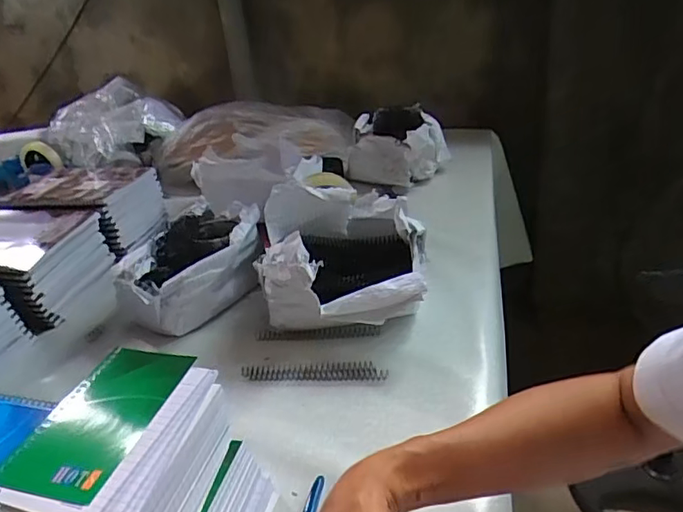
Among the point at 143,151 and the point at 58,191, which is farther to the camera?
the point at 143,151

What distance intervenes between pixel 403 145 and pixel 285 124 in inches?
11.90

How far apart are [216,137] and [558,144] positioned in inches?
34.88

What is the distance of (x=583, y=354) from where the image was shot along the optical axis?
1.341 m

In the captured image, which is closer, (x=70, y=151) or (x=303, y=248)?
(x=303, y=248)

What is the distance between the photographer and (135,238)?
0.877 meters

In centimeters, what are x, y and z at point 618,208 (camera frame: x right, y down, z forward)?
(83.2, -14.2, 157.9)

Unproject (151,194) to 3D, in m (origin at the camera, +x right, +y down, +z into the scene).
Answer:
(-0.336, -0.108, 0.930)

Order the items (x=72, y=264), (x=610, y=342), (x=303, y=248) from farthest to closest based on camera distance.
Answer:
(x=610, y=342) → (x=72, y=264) → (x=303, y=248)

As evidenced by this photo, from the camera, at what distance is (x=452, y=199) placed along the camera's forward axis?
112.7 centimetres

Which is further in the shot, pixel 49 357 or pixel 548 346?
pixel 548 346

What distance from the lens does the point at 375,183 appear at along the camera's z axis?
108.6 cm

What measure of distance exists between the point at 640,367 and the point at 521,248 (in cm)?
123.1

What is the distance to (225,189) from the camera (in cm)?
89.8

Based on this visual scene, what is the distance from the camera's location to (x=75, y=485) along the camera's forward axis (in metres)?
0.318

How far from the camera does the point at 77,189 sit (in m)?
0.866

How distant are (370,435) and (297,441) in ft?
0.235

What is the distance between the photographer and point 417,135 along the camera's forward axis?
3.205 feet

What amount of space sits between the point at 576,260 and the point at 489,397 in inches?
48.38

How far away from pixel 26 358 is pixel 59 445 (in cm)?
42.0

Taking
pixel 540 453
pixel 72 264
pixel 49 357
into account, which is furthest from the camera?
pixel 72 264

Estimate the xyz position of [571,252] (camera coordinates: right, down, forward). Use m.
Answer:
(0.701, -0.012, 1.602)

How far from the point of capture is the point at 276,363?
1.985ft
